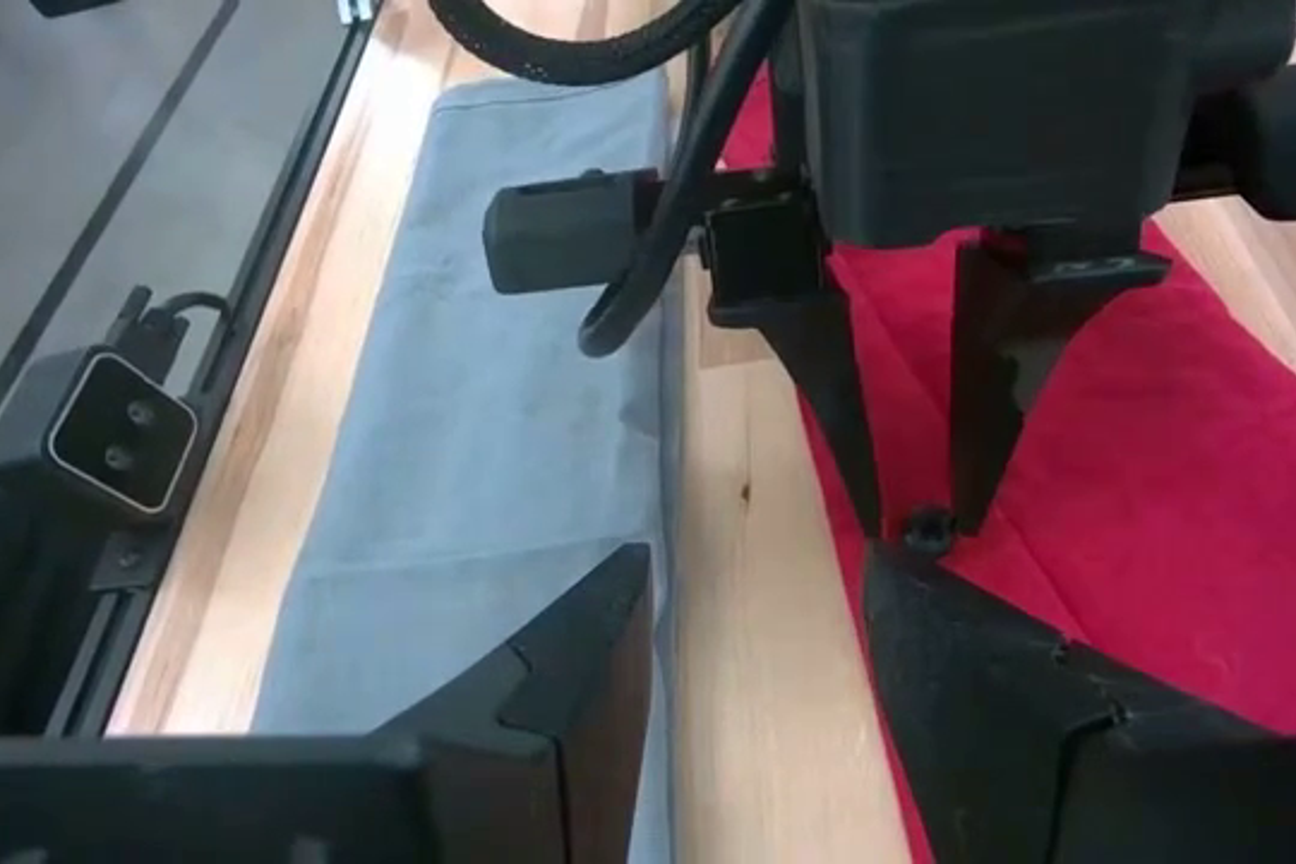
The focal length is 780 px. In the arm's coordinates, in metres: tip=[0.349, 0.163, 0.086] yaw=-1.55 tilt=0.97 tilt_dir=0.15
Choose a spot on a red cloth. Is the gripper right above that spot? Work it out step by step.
Red cloth: at (1201, 536)
Spot straight below the gripper: (803, 736)
Error right in the image ≈ 0.102 m
Error up in the image ≈ 0.040 m
Image right, in the arm's axes = (cos(yaw), sin(yaw)) = (cos(-1.55), sin(-1.55)) = (0.021, -1.000)
Image up, in the arm's axes = (-sin(yaw), cos(yaw)) = (1.000, 0.021)
Move = error right * image right + error up * image up = 0.102 * (0.021, -1.000) + 0.040 * (1.000, 0.021) = (0.042, -0.101) m
Target = tip + move = (0.349, 0.163) + (0.042, -0.101) = (0.391, 0.062) m
Distance to move = sqrt(0.042^2 + (-0.101)^2) = 0.109 m
Lined up (within 0.02 m)? 0.109 >= 0.02, so no
